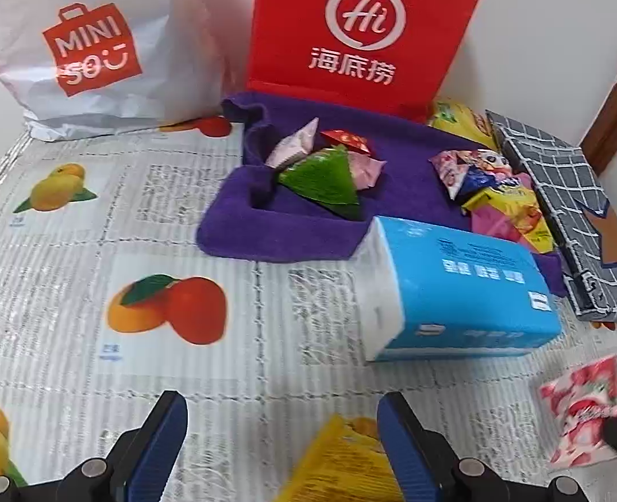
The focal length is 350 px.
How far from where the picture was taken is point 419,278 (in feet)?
0.68

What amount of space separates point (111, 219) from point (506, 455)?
1.188 feet

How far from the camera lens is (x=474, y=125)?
463 millimetres

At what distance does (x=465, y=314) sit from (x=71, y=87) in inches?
15.74

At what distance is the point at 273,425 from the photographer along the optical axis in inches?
7.33

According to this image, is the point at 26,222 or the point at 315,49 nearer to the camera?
the point at 26,222

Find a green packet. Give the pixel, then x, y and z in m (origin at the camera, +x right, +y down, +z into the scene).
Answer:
(323, 181), at (0.012, -0.056, 0.278)

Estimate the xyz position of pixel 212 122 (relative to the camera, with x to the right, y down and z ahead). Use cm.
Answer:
(-10.8, -15.3, 38.2)

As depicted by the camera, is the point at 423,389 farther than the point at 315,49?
No

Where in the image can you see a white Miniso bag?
(87, 29)

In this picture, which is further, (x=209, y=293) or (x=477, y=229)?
(x=477, y=229)

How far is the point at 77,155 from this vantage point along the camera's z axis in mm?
305

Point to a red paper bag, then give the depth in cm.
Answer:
(363, 17), 31.6 cm

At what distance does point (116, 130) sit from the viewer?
0.34 m

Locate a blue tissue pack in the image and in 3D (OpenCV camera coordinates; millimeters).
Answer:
(455,287), at (94, 21, 210)

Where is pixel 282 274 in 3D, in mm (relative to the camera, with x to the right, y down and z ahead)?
(-19, 17, 260)

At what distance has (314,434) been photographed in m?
0.19

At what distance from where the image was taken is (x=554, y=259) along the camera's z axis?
1.024 ft

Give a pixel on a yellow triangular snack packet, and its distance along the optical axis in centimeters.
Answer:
[340,474], 15.1 centimeters

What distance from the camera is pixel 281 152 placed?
31.0cm

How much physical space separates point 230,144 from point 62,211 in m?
0.18

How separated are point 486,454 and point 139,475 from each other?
235 mm

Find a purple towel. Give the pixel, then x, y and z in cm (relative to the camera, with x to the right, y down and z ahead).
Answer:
(288,230), at (-1.4, -1.5, 24.9)
